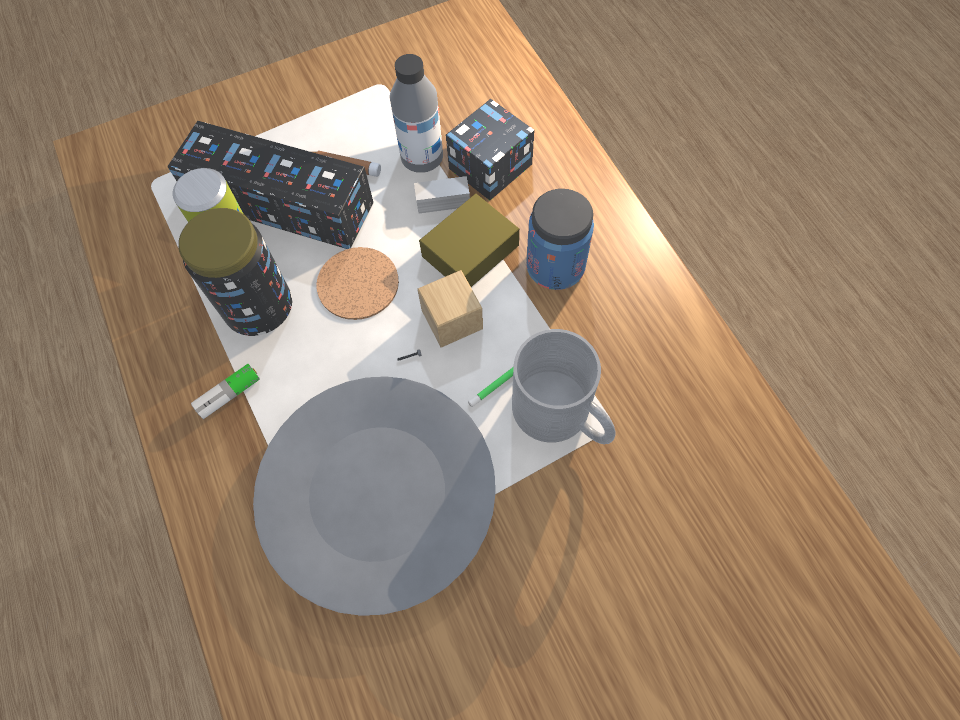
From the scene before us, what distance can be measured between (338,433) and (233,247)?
8.23 inches

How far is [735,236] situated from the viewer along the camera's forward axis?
180.9 cm

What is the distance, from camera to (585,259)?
77.9 centimetres

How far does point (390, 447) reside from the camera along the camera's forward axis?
0.738 meters

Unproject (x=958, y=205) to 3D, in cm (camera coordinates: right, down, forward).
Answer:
(120.3, -38.8, 183.1)

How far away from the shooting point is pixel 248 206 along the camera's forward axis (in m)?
0.832

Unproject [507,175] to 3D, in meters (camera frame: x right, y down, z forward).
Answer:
(0.032, -0.217, 0.856)

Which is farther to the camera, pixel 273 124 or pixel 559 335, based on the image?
pixel 273 124

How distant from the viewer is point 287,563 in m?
0.680

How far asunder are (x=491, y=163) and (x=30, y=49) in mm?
1997

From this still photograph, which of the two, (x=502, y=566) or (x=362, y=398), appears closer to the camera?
(x=502, y=566)

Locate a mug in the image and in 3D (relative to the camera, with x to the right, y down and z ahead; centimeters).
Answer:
[558, 382], at (8.2, 2.4, 76.3)

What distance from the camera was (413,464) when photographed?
2.394 feet

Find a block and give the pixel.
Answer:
(451,308)

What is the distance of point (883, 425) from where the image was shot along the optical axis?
159.8cm

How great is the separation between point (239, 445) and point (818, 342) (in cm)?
139.8

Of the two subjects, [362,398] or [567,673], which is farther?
[362,398]

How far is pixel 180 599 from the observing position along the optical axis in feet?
4.857

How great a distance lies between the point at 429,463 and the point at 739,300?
4.040 ft
